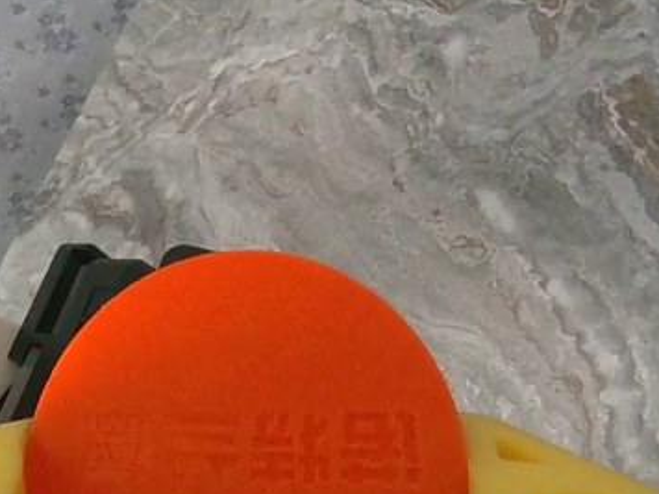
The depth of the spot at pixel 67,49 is 71 cm.
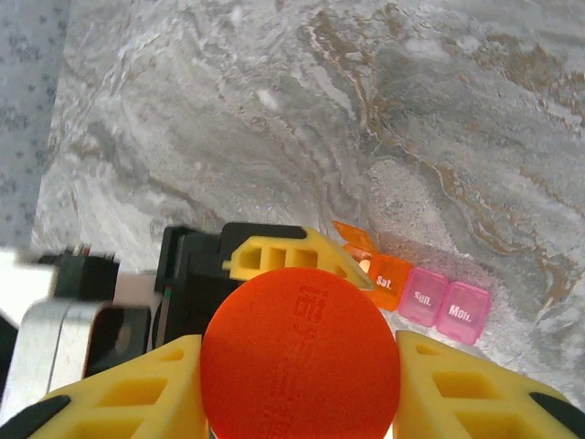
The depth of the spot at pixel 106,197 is 50 cm.
